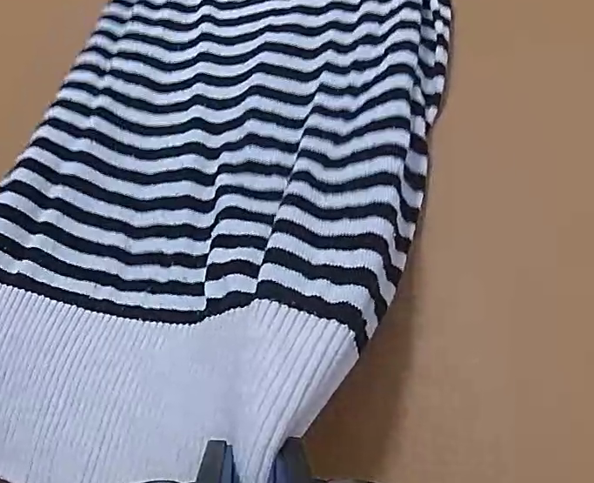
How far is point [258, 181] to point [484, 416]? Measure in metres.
0.119 m

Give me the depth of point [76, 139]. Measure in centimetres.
28.1 cm

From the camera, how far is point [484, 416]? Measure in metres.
0.185 m

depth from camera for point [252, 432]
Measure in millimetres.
149 mm

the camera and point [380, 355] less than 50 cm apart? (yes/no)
yes

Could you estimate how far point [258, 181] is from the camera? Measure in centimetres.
24.3 cm

